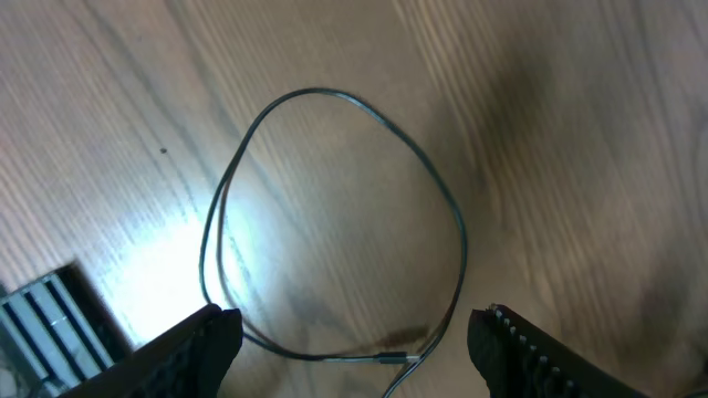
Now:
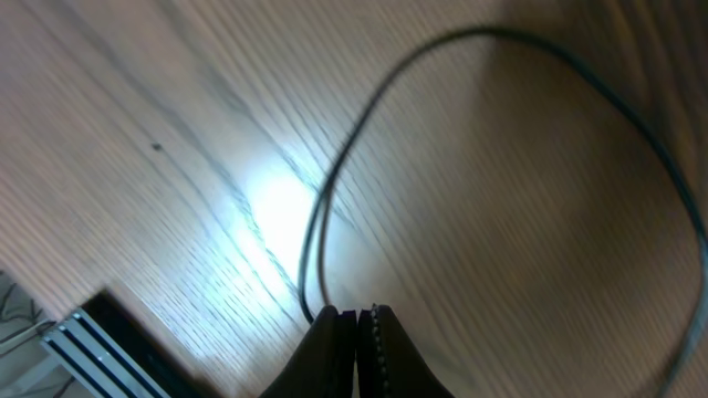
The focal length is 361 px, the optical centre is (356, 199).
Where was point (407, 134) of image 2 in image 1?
[342, 167]
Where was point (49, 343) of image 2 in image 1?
[4, 305]
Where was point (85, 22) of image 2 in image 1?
[135, 60]
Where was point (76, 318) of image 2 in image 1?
[44, 282]
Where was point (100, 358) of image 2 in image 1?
[53, 323]
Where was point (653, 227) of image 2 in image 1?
[482, 243]
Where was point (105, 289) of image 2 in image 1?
[74, 262]
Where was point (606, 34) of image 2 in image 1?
[455, 129]
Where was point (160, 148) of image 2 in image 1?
[166, 152]
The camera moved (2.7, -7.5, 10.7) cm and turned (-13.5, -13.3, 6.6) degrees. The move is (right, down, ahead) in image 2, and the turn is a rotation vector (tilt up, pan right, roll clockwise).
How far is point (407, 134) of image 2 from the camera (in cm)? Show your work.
In image 1: (342, 167)
Lens distortion: small
Without the rotation = (342, 167) rotated by (13.5, 13.3, -6.6) degrees = (419, 73)
Parallax in y = 73 - 134 = -61 px
Pixels from centre = 73 - 199 = -126 px
Depth = (focal length * move down - pixels from centre * move ahead) / parallax = (361 * (-7.5) - (-126) * 10.7) / (-61) = (-2707.5 - (-1348.2)) / (-61) = -1359.3 / (-61) = 22.3 cm
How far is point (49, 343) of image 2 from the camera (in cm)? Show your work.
In image 1: (4, 305)
Lens distortion: small
Without the rotation = (4, 305) rotated by (13.5, 13.3, -6.6) degrees = (157, 235)
Parallax in x = 157 - 49 = 108 px
Pixels from centre = 157 - 356 = -199 px
Depth = (focal length * move right - pixels from centre * move ahead) / parallax = (361 * 2.7 - (-199) * 10.7) / 108 = (974.7 - (-2129.3)) / 108 = 3104 / 108 = 28.7 cm
